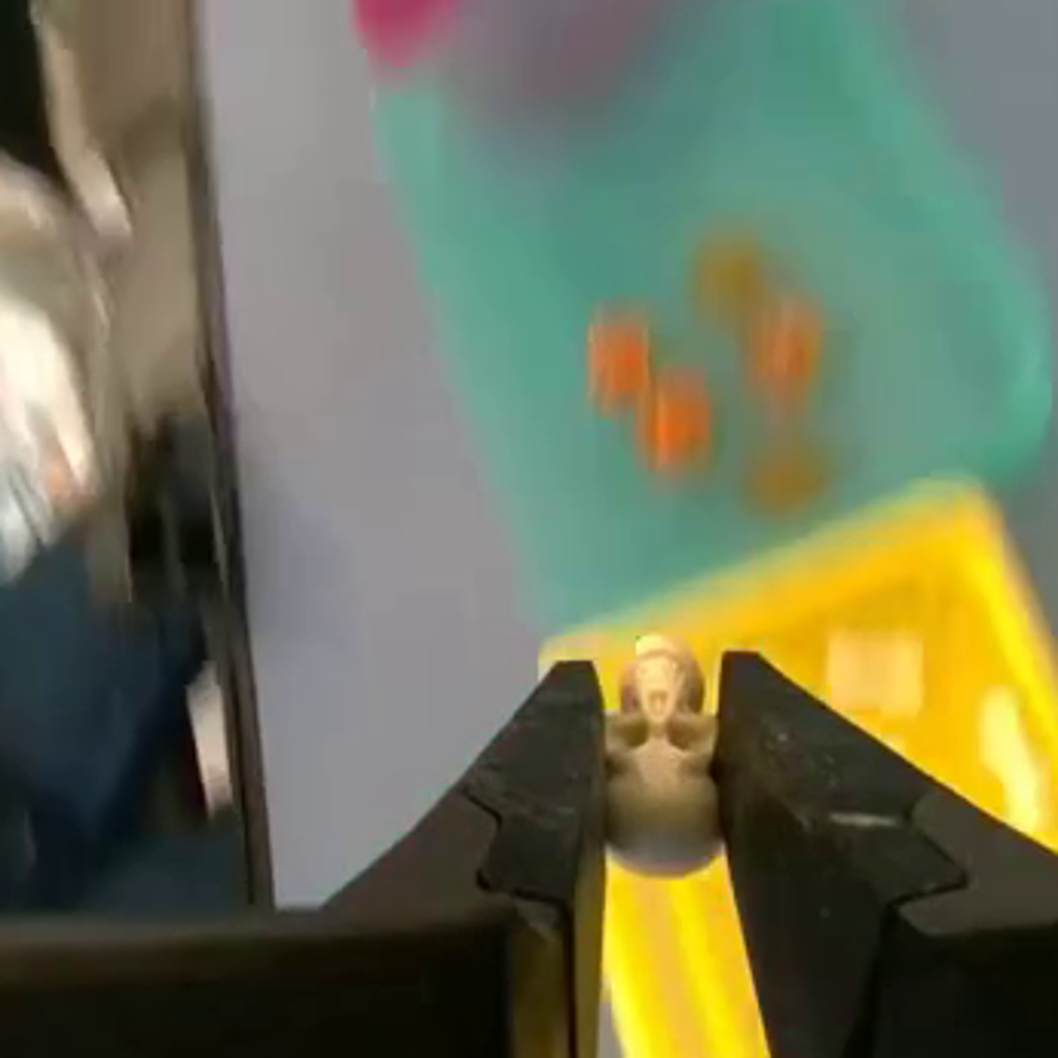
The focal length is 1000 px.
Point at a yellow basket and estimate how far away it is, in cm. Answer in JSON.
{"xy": [885, 610], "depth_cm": 22.7}
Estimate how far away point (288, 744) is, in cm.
40.1
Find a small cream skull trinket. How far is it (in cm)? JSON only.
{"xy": [662, 738], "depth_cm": 9.6}
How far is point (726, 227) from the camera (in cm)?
30.2
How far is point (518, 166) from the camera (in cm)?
35.4
